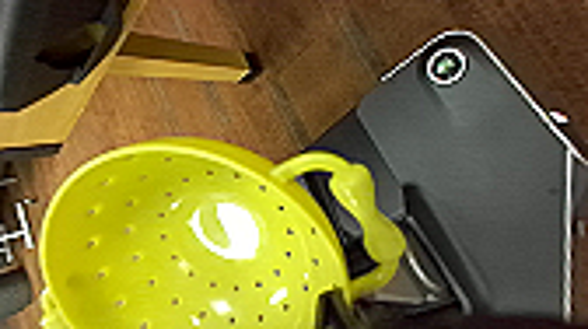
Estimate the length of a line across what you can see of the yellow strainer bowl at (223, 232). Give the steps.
Real size ≈ 15.6 cm
Edge pixels: (43, 232), (397, 232)
Size in the image = 397 − 43 = 354 px
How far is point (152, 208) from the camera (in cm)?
15.5
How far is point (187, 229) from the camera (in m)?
0.16
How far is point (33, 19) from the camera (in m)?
0.26
